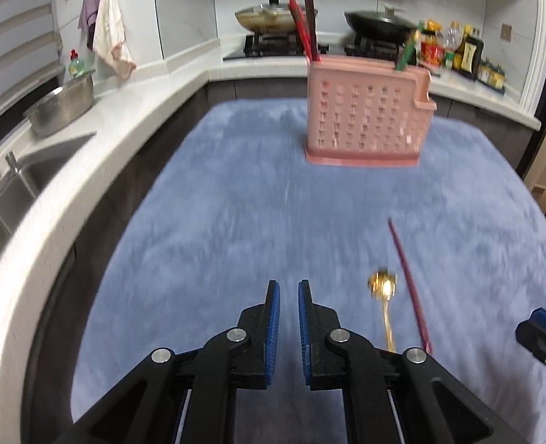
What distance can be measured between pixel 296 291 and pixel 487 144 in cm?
57.2

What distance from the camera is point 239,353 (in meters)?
0.075

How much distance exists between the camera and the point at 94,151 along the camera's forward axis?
0.319 metres

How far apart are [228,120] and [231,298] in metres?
0.364

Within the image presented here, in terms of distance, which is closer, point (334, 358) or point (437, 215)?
point (334, 358)

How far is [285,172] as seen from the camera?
33.6cm

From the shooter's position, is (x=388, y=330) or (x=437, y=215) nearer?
(x=388, y=330)

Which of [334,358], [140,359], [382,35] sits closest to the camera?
[334,358]

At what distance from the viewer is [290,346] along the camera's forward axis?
0.188 metres

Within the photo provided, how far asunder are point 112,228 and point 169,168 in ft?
0.451

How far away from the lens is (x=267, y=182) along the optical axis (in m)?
0.325

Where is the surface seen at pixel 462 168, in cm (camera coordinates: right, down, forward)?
(32.9, -9.5, 33.3)

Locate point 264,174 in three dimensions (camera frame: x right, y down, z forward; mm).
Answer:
(-12, -66, 337)

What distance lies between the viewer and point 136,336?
19.6 cm

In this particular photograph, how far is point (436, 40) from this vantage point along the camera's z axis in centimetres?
78.6

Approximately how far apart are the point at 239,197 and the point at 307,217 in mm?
91

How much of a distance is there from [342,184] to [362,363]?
27.6cm

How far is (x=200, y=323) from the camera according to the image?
20.6cm

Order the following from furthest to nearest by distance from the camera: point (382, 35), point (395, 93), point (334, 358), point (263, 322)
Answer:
point (382, 35), point (395, 93), point (263, 322), point (334, 358)

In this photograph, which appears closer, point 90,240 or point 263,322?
point 263,322

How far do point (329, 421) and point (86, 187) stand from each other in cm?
37.7

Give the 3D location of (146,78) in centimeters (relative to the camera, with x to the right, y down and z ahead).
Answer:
(-41.6, -46.0, 62.7)

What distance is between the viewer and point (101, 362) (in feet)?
0.573
